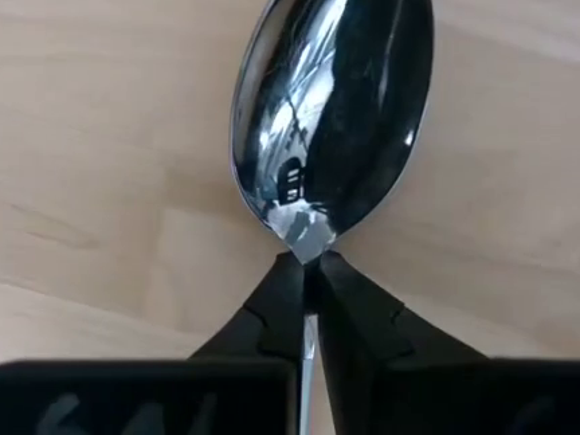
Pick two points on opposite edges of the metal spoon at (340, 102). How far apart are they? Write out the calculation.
True size ≈ 4.3 cm
Endpoints: (242, 69), (417, 128)
Size in the image = sqrt((417 - 242)^2 + (128 - 69)^2) = 185 px
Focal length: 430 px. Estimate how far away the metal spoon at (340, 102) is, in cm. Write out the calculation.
Distance from the camera = focal length * true size / size in the image = 430 * 4.3 / 185 = 10.0 cm
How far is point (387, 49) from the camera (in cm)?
9.4
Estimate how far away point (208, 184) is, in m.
0.110
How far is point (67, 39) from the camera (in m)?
0.105
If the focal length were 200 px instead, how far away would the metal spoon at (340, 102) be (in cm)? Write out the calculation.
Distance from the camera = focal length * true size / size in the image = 200 * 4.3 / 185 = 4.6 cm
